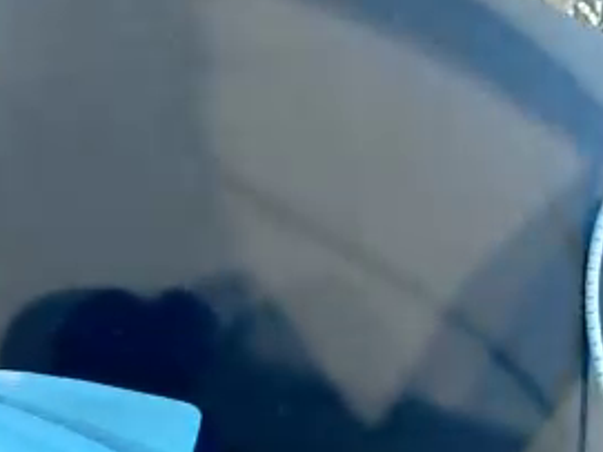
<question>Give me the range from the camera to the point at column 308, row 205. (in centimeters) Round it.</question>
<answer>Approx. 22cm.</answer>
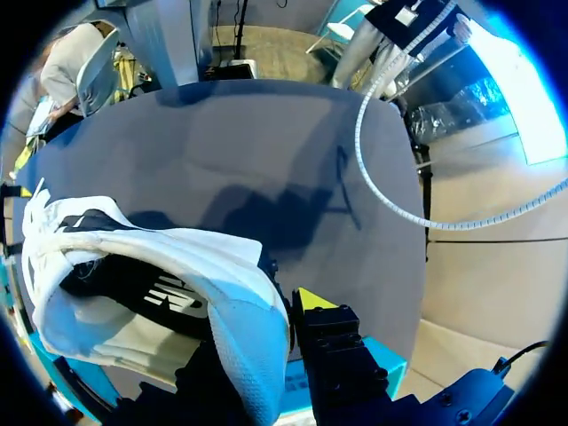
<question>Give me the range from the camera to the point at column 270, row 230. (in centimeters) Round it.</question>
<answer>Approx. 34cm.</answer>
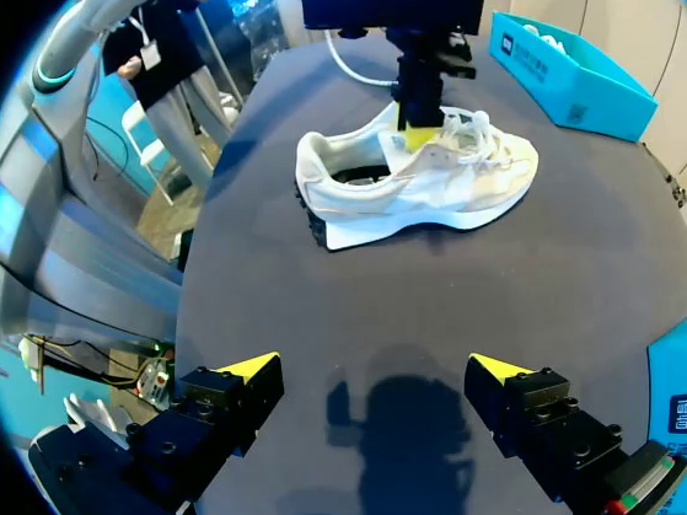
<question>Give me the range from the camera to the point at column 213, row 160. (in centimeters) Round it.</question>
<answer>Approx. 170cm.</answer>
